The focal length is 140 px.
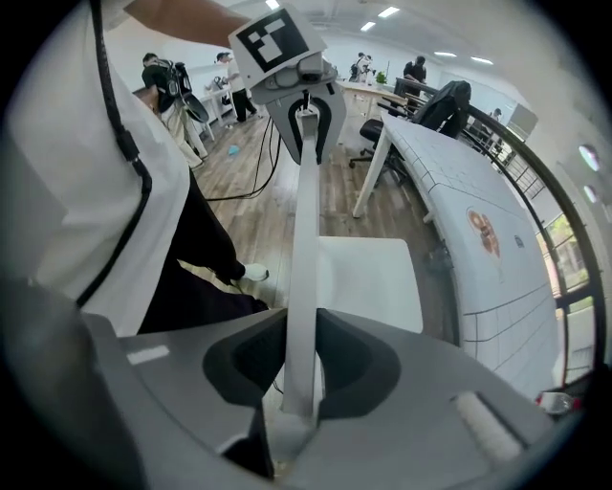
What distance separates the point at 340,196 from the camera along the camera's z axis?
1273 mm

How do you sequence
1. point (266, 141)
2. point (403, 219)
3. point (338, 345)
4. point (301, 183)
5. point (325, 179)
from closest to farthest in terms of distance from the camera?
1. point (338, 345)
2. point (301, 183)
3. point (403, 219)
4. point (325, 179)
5. point (266, 141)

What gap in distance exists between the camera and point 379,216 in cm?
116.1

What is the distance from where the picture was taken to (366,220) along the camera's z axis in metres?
1.141

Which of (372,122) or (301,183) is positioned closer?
(301,183)

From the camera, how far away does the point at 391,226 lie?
1.111 meters

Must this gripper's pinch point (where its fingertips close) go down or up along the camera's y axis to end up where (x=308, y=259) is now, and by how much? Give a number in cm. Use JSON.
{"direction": "up", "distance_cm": 3.7}

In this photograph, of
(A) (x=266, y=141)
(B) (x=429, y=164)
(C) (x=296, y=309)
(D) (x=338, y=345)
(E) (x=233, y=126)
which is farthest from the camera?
(E) (x=233, y=126)

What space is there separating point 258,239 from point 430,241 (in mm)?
1444

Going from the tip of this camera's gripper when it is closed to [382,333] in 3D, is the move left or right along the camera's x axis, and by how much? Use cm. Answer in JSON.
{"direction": "right", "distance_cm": 4.3}

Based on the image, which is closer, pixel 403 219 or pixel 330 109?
pixel 330 109

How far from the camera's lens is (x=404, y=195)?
1.285 m

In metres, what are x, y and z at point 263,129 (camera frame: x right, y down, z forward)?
(-0.755, -1.938, 2.117)

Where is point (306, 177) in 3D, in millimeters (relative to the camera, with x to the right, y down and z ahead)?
(0, -66, 145)

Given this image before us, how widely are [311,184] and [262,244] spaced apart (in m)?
0.972

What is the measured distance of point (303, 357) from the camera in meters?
0.078

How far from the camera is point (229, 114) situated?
2.924 metres

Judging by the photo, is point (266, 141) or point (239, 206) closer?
point (239, 206)

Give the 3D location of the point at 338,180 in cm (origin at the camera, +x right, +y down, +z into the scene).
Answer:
(31.7, -60.6, 138.2)

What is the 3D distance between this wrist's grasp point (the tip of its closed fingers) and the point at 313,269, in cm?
3.3

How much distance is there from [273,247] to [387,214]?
1.002 metres

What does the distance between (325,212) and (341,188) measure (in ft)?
1.184

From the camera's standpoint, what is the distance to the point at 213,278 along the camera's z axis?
0.924m

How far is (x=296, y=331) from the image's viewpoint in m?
0.091

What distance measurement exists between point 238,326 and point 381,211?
1350mm

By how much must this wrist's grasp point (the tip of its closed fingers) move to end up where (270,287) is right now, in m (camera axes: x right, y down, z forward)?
(-0.230, 0.254, 0.793)

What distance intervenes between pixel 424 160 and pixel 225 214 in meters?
1.384
